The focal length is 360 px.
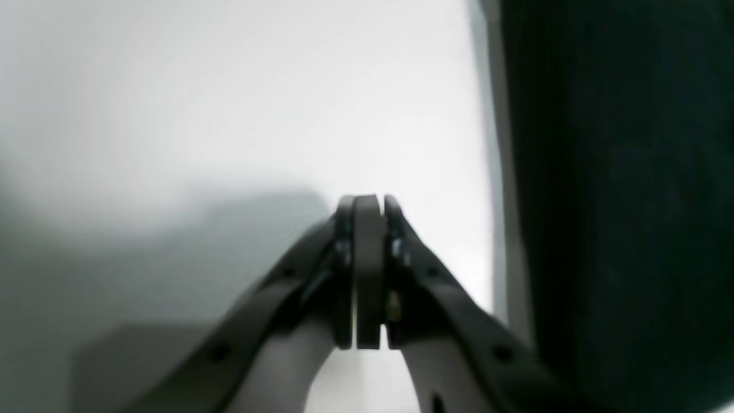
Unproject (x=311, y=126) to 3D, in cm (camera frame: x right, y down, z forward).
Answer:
(-2.2, -3.2, 14.5)

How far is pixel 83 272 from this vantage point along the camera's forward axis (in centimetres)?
13.1

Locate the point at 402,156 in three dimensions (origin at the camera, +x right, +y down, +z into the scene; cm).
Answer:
(1.4, -2.0, 14.6)

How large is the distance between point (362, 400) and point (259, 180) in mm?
91

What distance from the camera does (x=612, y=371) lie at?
0.468 feet

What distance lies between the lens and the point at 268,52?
0.483 ft

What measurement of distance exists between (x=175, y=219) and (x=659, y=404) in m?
0.206

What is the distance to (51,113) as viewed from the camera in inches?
5.39

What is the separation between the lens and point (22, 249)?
13.0cm

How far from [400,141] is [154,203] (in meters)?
0.098

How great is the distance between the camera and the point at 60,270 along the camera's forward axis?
0.427 feet

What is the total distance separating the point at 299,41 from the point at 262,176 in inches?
2.27

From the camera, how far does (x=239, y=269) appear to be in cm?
13.5

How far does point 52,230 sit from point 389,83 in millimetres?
141

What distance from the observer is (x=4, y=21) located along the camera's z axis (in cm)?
13.9

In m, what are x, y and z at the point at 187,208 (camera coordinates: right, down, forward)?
(-0.069, 0.001, 0.137)

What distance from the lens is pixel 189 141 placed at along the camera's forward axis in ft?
0.460

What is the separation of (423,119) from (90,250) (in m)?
0.138
